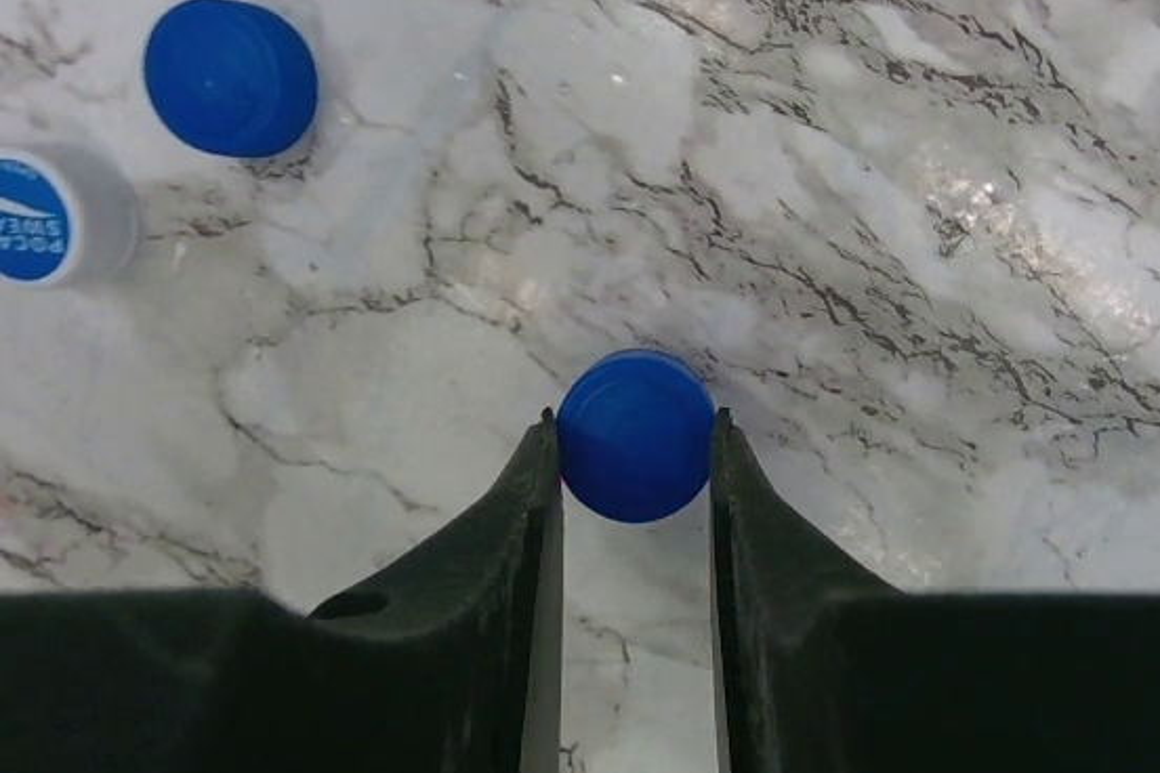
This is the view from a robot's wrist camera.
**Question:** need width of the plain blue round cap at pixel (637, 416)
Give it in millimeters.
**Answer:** 26mm

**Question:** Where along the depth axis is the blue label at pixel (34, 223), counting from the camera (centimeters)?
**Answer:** 16.4cm

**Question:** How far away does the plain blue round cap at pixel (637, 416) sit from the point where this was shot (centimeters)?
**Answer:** 14.1cm

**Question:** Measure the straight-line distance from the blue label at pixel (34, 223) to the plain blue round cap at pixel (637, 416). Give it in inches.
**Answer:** 5.1in

